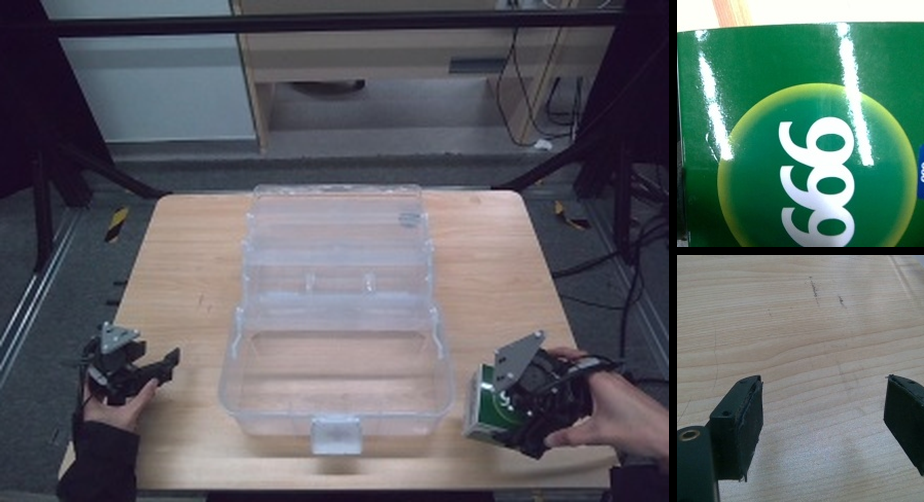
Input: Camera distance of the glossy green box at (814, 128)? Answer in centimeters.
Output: 6.4cm.
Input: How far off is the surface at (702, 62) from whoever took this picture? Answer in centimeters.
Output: 6.3cm.
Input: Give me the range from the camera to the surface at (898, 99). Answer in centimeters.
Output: 6.5cm.
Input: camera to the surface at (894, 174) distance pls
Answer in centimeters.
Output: 6.7cm.
